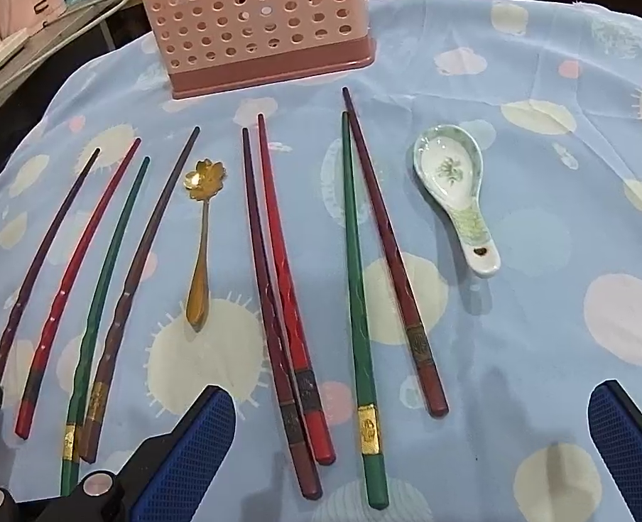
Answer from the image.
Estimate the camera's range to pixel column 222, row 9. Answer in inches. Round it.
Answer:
Roughly 12in from the viewpoint.
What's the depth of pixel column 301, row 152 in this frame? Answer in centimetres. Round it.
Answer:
The depth is 27cm.
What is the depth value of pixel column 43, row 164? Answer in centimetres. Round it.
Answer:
Pixel column 43, row 164 sits about 36cm away.
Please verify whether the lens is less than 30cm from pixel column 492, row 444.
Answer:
Yep
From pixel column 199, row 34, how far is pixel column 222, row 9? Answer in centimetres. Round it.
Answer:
That's roughly 3cm.
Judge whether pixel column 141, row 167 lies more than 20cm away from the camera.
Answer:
Yep
